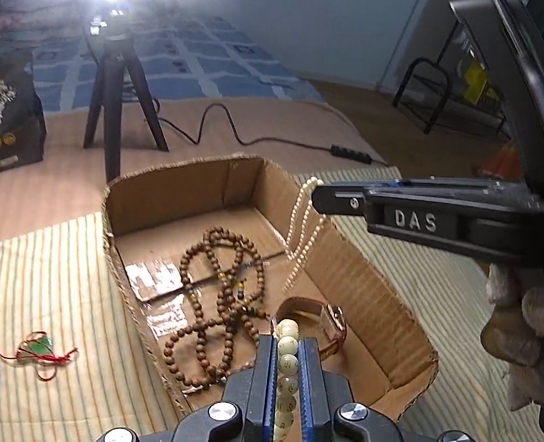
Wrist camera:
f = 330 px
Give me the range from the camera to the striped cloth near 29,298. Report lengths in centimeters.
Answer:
22.4 centimeters
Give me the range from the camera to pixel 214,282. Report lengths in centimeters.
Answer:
27.7 centimeters
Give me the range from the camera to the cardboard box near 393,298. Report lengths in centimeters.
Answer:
24.2 centimeters
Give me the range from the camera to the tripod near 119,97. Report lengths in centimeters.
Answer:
30.1 centimeters
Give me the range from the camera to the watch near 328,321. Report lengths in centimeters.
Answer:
25.1 centimeters
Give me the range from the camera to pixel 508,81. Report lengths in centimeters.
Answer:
8.5 centimeters
